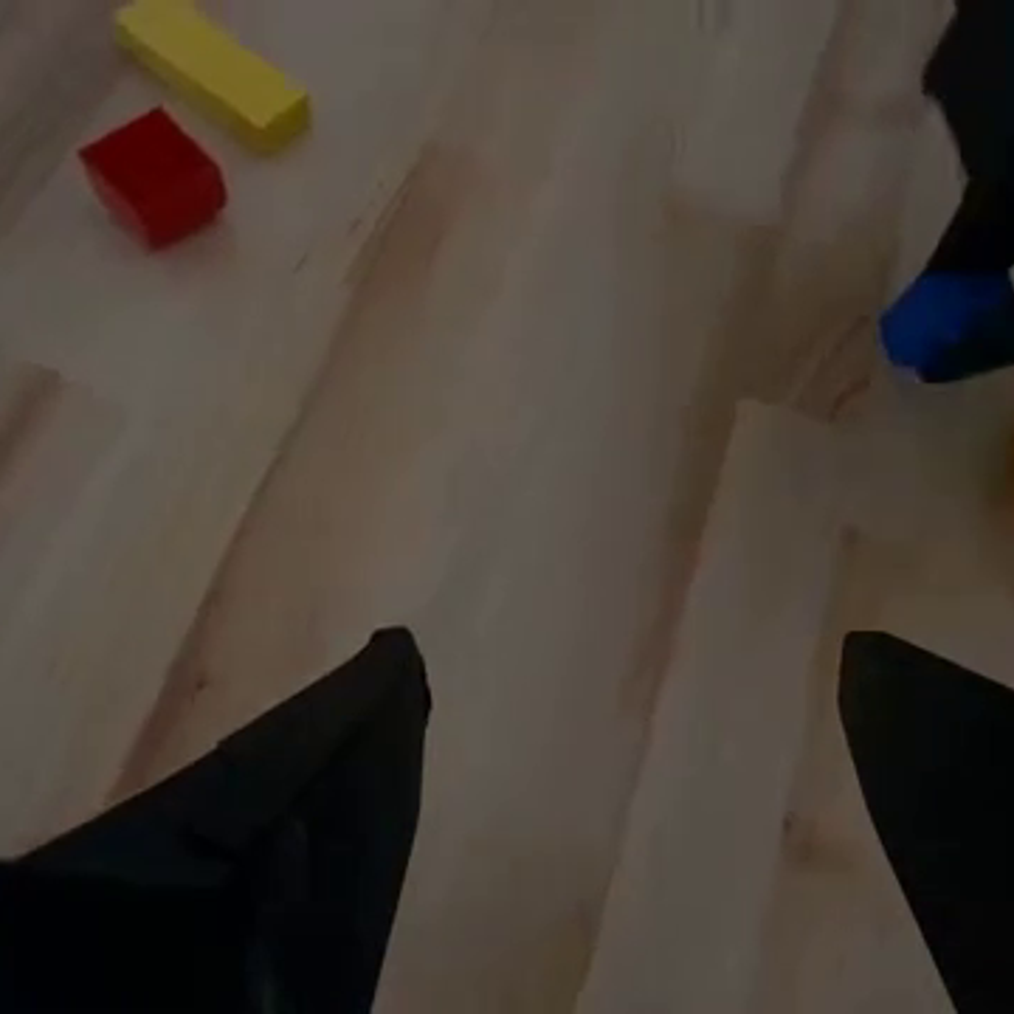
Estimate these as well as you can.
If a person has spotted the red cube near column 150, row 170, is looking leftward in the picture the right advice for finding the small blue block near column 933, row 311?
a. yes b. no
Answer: b. no
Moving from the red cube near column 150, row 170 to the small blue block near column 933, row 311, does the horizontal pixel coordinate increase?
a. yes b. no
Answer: a. yes
